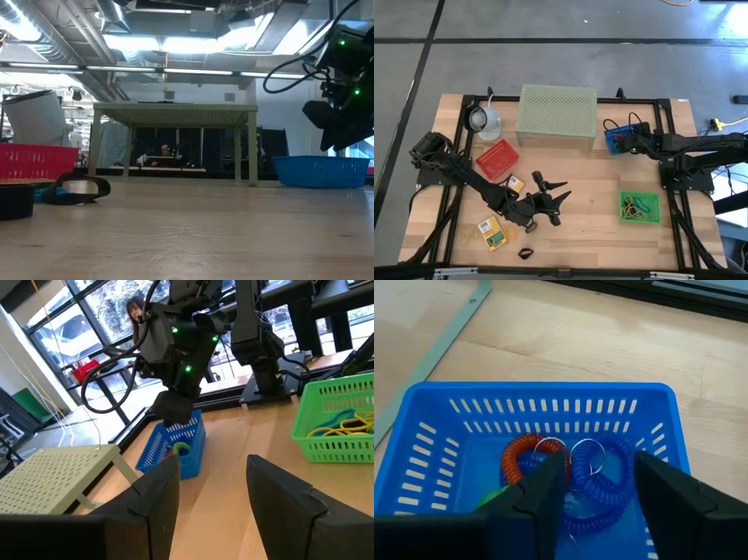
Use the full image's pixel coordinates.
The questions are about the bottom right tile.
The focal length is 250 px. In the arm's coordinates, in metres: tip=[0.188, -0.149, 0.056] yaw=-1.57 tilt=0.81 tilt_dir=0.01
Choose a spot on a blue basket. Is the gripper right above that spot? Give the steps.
Blue basket: pixel (440, 448)
Spot straight below the gripper: (596, 486)
Offset right in the picture ~ -0.099 m
Offset up in the picture ~ 0.021 m
Picture right, in the arm's axes = (cos(yaw), sin(yaw)) = (cos(-1.57), sin(-1.57)) = (0.001, -1.000)
Picture up, in the arm's axes = (-sin(yaw), cos(yaw)) = (1.000, 0.001)
Move = offset right * picture right + offset up * picture up = -0.099 * (0.001, -1.000) + 0.021 * (1.000, 0.001) = (0.021, 0.099) m
Goal = tip + move = (0.188, -0.149) + (0.021, 0.099) = (0.209, -0.050) m
Distance to move = sqrt(0.021**2 + 0.099**2) = 0.101 m
Lined up (within 0.02 m)? 0.101 >= 0.02, so no
